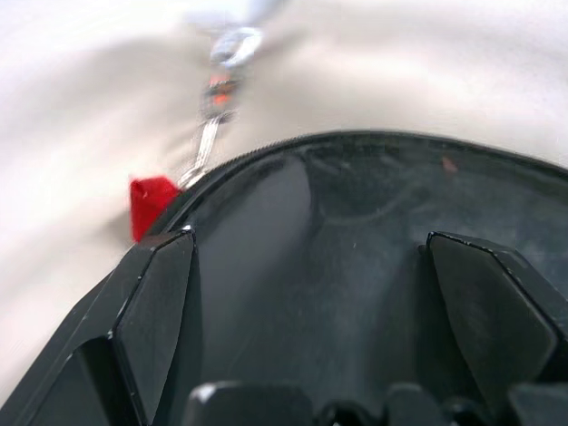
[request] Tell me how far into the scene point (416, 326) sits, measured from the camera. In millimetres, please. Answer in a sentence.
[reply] It's about 90 millimetres away.
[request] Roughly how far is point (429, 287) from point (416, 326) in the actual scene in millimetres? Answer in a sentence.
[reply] I'd say 13 millimetres.
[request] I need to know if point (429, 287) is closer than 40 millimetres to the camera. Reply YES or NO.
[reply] NO.
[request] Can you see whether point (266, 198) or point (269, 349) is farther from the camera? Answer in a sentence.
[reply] Point (266, 198) is further away.
